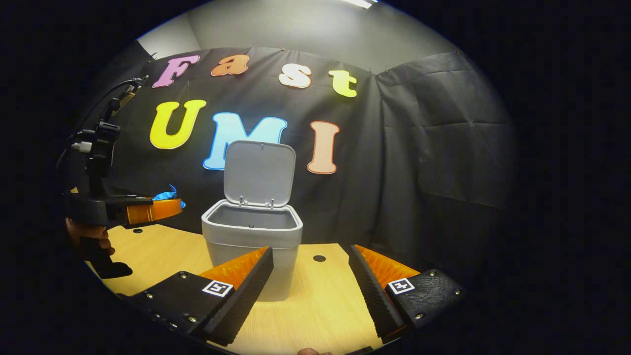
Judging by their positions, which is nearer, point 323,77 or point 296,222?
point 296,222

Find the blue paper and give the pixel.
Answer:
(164, 196)

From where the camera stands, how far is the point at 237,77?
589mm

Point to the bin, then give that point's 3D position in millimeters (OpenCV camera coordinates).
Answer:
[252,236], at (-103, 109, 243)

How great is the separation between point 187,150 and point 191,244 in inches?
18.50

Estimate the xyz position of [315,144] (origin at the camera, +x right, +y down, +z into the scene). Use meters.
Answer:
(0.020, -0.204, 0.747)

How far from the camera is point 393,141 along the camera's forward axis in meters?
0.800

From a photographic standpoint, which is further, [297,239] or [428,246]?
[428,246]

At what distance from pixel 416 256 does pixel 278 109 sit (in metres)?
1.151

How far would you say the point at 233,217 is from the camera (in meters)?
0.412

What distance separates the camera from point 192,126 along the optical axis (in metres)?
0.538

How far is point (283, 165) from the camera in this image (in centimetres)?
43.5

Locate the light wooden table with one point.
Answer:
(320,300)

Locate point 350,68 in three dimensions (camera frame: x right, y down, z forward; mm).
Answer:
(269, -892, 800)

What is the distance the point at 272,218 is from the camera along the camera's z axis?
18.03 inches

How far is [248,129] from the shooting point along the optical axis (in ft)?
2.071

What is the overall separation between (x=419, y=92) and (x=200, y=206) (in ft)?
4.493

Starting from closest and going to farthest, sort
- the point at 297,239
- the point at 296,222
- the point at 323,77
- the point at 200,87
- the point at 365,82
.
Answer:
the point at 297,239 → the point at 296,222 → the point at 200,87 → the point at 323,77 → the point at 365,82

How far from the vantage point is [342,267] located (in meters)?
0.553

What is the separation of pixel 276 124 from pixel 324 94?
0.340 m
